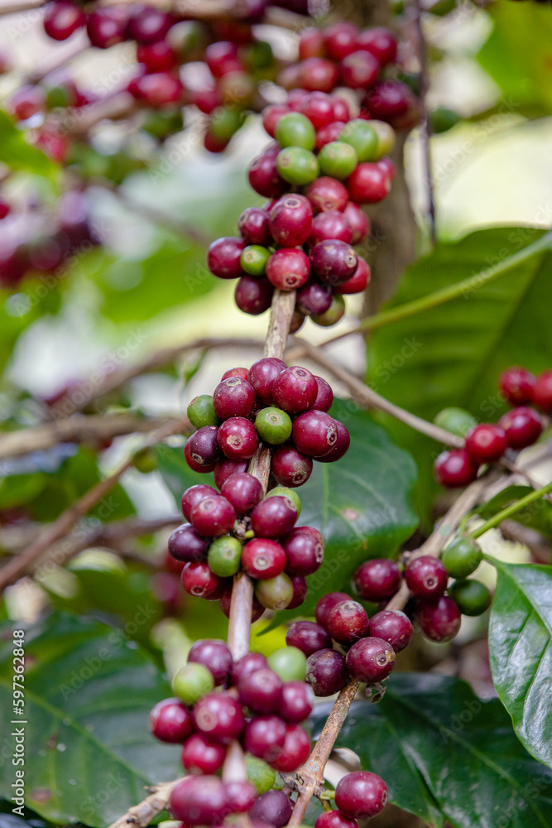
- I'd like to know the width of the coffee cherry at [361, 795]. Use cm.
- 1.4 cm
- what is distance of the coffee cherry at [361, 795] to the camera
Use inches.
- 11.5 in
